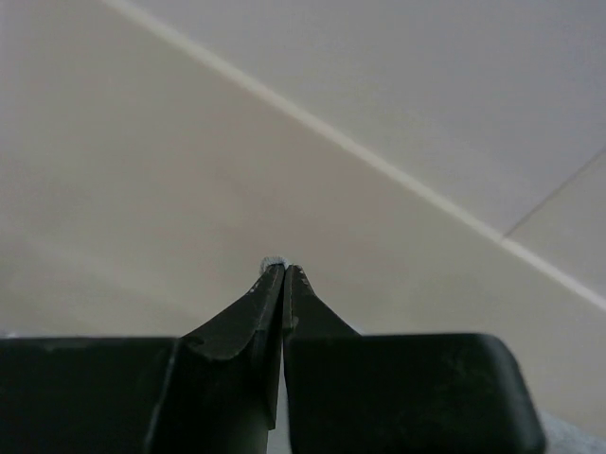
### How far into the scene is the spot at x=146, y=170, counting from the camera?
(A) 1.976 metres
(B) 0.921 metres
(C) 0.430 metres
C

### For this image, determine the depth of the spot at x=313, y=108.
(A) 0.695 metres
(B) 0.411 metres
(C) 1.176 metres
B

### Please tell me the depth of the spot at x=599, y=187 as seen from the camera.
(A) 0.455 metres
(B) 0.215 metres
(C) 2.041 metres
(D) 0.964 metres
A

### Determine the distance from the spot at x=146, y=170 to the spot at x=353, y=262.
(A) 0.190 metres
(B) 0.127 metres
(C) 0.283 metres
C

